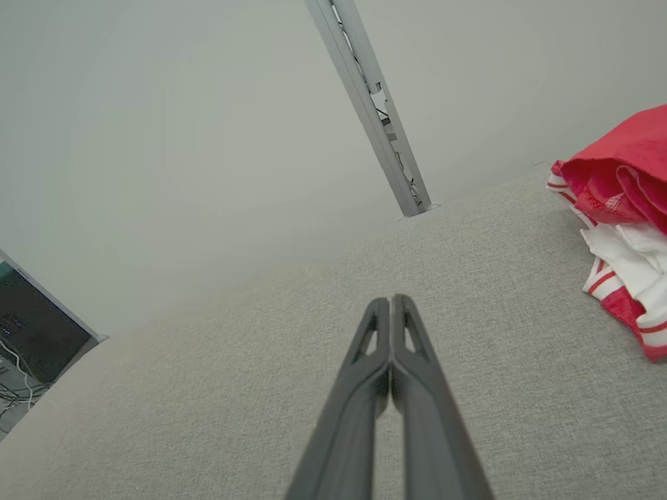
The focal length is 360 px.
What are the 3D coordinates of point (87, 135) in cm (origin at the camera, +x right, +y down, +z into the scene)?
(-50.3, -23.3, 82.5)

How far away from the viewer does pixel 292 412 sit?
0.276m

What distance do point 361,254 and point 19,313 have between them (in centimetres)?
199.1

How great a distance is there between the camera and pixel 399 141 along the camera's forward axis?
0.726m

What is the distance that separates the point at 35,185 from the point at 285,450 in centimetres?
95.4

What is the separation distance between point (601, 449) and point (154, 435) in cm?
35.7

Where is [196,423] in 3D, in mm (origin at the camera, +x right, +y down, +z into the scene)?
(-120, 153, 326)

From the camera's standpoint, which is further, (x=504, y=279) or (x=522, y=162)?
(x=522, y=162)

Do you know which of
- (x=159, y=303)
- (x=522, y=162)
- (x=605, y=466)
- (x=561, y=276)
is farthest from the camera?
(x=159, y=303)

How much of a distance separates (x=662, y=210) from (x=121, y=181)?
0.951 meters

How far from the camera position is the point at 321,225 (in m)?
0.844

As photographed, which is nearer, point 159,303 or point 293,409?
point 293,409

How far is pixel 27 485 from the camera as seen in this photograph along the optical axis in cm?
38.8

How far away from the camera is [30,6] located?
709mm

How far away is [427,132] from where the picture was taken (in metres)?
0.705

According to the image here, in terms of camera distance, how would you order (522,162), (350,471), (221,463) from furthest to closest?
1. (522,162)
2. (221,463)
3. (350,471)

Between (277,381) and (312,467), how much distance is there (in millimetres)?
275

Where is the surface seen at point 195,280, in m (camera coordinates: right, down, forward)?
(-0.353, 0.081, 0.985)

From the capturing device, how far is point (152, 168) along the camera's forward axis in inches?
33.01

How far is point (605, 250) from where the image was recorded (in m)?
0.232

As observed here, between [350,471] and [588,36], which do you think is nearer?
[350,471]

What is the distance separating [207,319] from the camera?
1.673 ft
